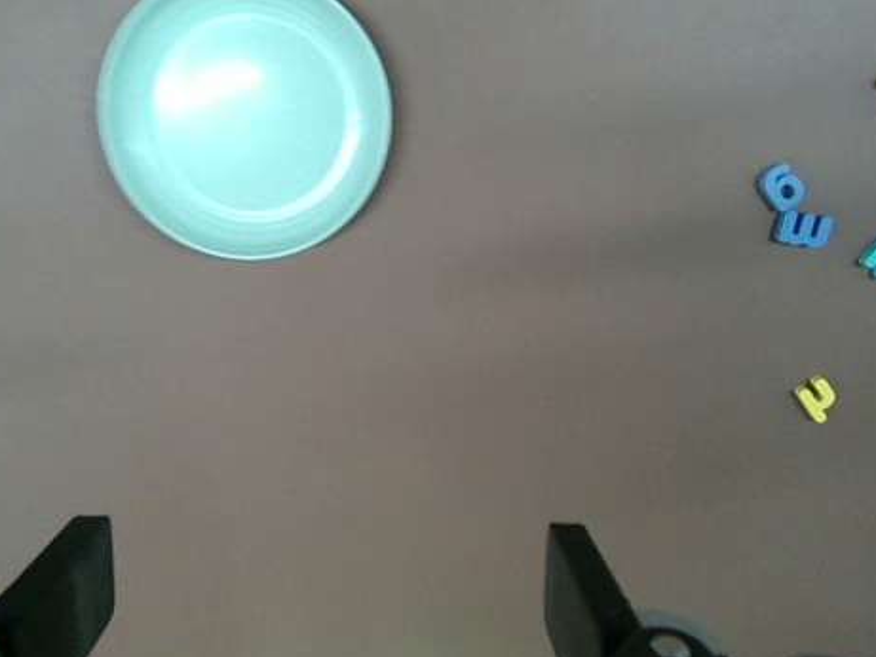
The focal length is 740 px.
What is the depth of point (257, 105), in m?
0.52
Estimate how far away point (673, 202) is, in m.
0.54
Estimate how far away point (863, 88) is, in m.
0.52
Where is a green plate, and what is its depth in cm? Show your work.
Position in the image: (247, 111)
Opposite edges: (99, 112), (390, 112)
Apparent span = 390 - 99 = 291 px
True span ≈ 20.0 cm
Distance = focal length * true span / apparent span = 740 * 20.0 / 291 = 50.9 cm
